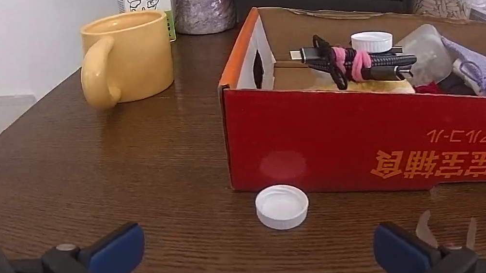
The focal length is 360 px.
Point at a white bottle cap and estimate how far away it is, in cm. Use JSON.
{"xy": [281, 204], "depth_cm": 20.2}
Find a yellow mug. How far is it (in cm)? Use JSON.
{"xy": [128, 60], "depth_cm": 32.9}
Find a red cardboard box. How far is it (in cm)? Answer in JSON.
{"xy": [289, 132], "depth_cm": 19.8}
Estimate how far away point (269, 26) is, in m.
0.390
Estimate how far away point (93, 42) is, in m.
0.316
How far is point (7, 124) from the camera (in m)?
0.837
